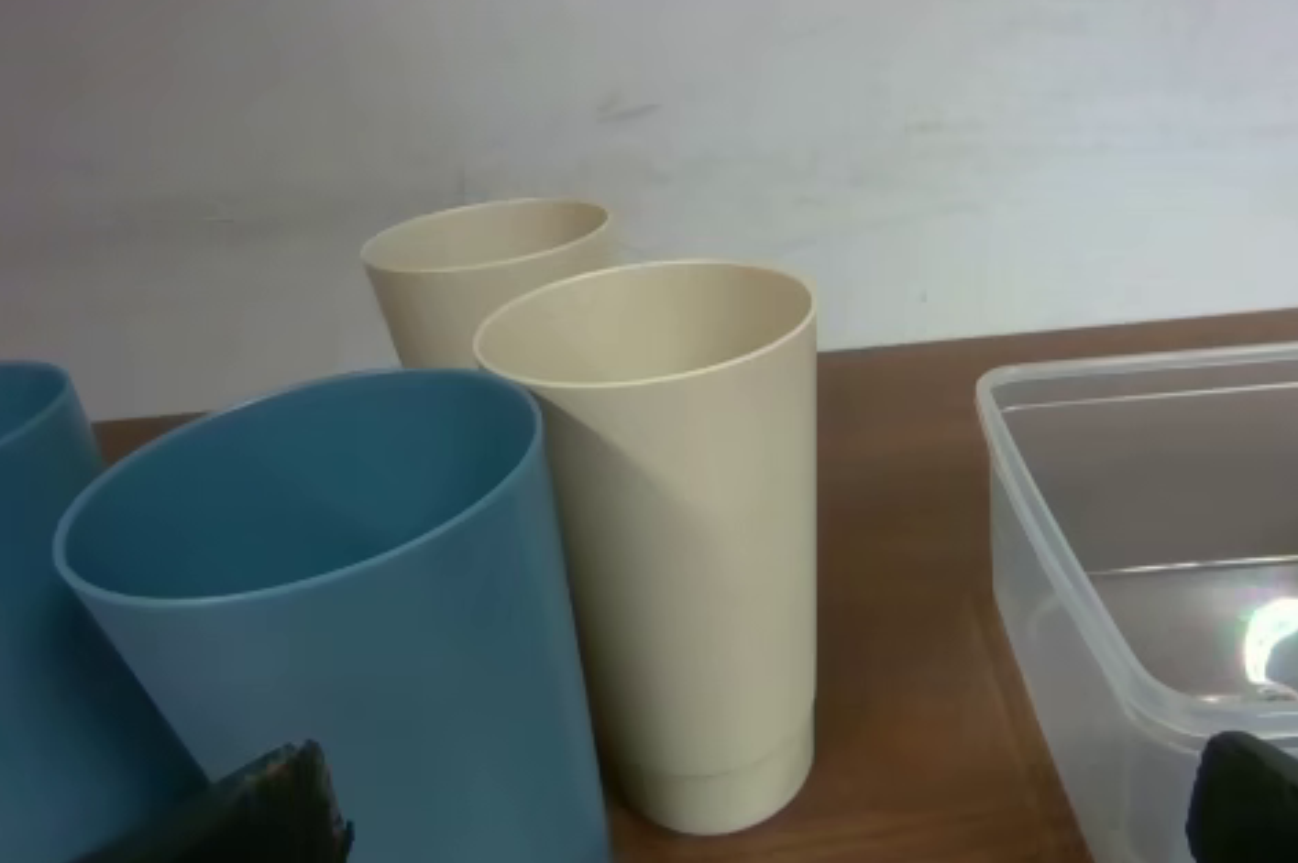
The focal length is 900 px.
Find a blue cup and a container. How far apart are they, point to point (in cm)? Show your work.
Blue cup: at (317, 600), depth ≈ 15.9 cm
Container: at (658, 353), depth ≈ 29.1 cm
Offset in the image plane ≈ 7.5 cm
Depth offset = 29.1 − 15.9 = 13.2 cm
Straight-line distance = √(offset in the image plane² + depth offset²) = √(7.5² + 13.2²) = 15.2 cm
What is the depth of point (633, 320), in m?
0.287
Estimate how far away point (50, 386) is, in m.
0.247
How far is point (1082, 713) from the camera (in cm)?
25.8
